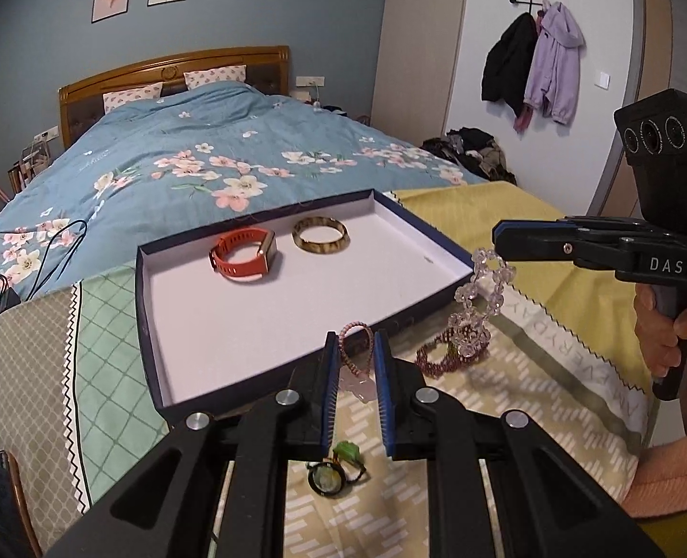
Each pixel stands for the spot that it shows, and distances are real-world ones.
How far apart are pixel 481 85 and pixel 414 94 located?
0.720 m

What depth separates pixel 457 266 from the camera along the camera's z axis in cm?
29.8

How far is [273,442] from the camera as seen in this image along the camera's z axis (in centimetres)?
6.3

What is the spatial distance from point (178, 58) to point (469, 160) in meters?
2.082

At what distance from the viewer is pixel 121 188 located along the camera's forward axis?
505 millimetres

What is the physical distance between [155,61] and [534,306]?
239.1 cm

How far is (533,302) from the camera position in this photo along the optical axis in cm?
27.7

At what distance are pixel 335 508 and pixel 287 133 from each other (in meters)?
1.163

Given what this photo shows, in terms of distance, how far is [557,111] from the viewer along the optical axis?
1.051 metres

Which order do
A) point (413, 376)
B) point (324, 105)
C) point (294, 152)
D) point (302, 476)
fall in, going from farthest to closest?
point (324, 105), point (294, 152), point (302, 476), point (413, 376)

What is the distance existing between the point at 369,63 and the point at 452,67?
2.979ft

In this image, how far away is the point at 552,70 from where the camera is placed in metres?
0.945

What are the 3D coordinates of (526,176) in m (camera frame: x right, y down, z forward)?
(1.104, -0.608, 1.459)

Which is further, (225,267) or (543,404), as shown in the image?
(225,267)

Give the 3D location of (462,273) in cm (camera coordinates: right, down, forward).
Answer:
(12.5, -0.5, 29.5)

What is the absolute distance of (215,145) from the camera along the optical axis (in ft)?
2.668

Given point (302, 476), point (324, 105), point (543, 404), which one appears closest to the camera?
point (302, 476)

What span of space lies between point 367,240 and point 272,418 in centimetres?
28.5

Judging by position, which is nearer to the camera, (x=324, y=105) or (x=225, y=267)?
(x=225, y=267)

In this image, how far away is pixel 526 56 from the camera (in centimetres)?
102.2

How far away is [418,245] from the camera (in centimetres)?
34.0

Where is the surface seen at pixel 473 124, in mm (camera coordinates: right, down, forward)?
(872, -1037, 1650)

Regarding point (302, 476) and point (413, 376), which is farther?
point (302, 476)
